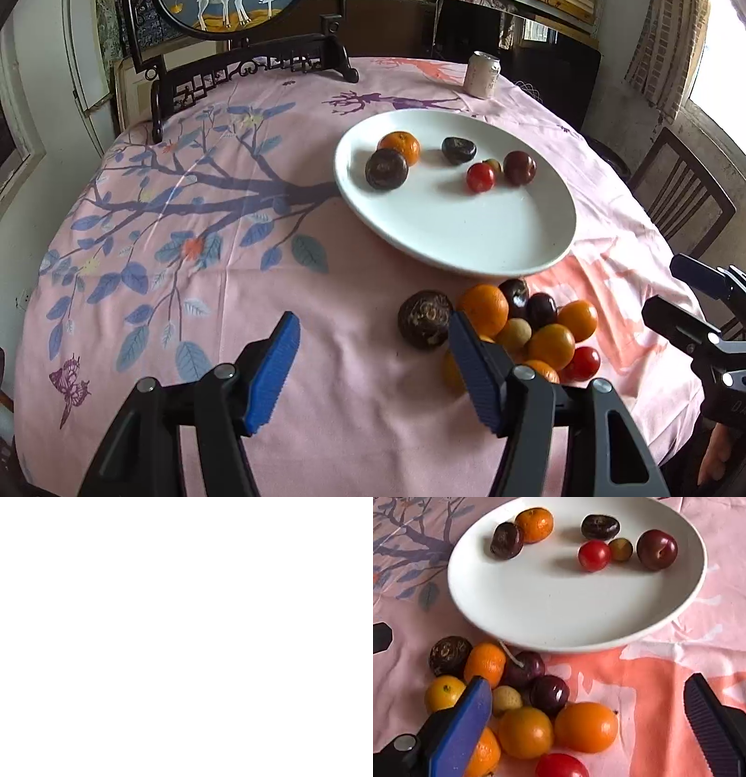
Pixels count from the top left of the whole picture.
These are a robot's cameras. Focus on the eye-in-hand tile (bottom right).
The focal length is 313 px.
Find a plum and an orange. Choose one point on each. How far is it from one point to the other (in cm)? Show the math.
Plum: at (656, 550), depth ≈ 28.7 cm
Orange: at (535, 524), depth ≈ 32.8 cm
Gap in the image plane ≈ 12.7 cm
Depth gap = 32.8 − 28.7 = 4.1 cm
Straight-line distance = √(gap in the image plane² + depth gap²) = √(12.7² + 4.1²) = 13.3 cm
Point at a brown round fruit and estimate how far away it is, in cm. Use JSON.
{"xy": [450, 655], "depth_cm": 22.9}
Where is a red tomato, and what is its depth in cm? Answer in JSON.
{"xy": [562, 774], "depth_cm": 16.2}
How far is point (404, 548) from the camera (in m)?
0.381
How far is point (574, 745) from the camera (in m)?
0.179
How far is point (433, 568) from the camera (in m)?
0.341
